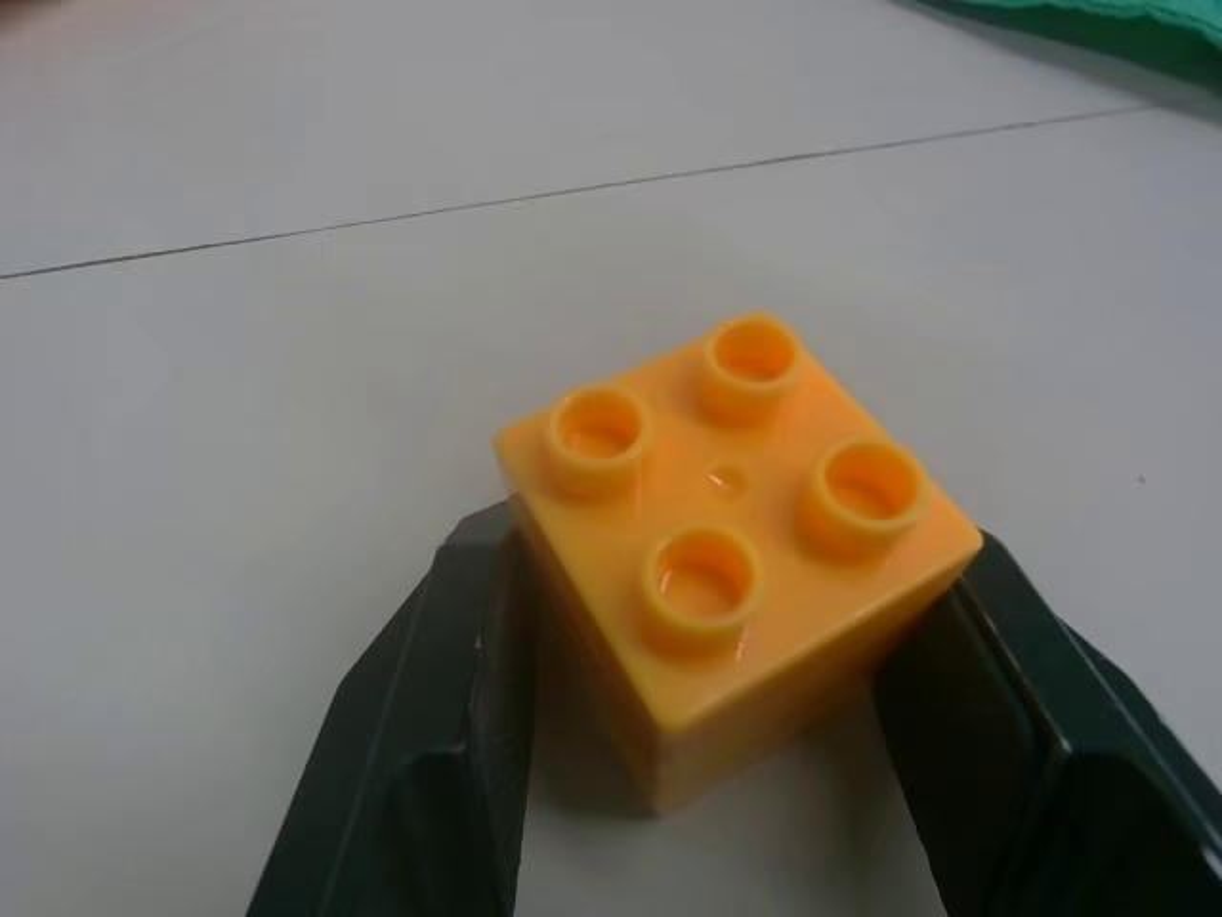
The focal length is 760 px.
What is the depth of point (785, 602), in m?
0.07
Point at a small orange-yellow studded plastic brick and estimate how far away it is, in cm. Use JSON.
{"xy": [739, 543], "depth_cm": 6.6}
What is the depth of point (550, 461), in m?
0.07
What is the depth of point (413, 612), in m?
0.07
